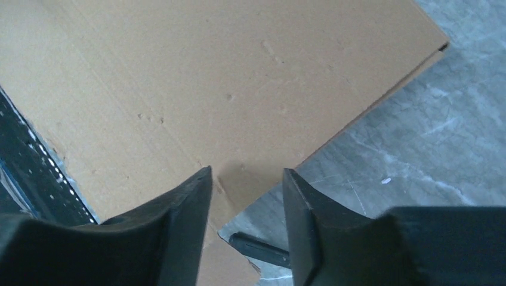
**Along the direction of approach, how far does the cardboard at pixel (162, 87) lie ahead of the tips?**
4.8 centimetres

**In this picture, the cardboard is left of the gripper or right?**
left

